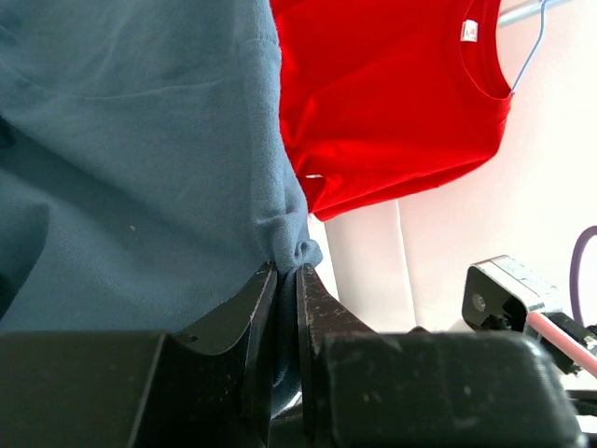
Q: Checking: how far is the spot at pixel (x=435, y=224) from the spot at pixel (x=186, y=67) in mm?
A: approx. 641 mm
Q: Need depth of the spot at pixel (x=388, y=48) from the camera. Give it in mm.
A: approx. 553 mm
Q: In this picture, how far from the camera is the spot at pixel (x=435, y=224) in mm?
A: approx. 730 mm
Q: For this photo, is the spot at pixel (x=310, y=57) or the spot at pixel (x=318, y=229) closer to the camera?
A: the spot at pixel (x=310, y=57)
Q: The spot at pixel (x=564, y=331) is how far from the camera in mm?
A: approx. 166 mm
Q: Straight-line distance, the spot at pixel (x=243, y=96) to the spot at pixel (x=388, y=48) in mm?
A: approx. 469 mm
